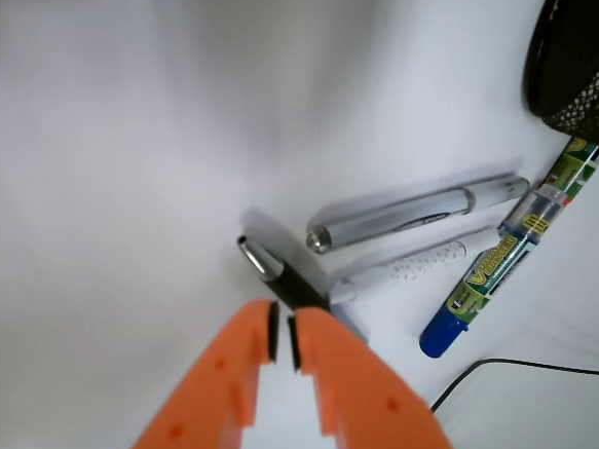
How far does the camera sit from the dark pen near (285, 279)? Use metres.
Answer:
0.098m
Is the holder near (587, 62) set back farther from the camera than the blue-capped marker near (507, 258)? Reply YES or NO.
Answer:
NO
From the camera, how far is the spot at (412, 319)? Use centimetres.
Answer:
20.8cm
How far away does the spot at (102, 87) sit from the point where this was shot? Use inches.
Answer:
2.2in
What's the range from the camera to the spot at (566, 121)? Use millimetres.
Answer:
132mm
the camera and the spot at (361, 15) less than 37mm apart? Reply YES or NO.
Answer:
NO
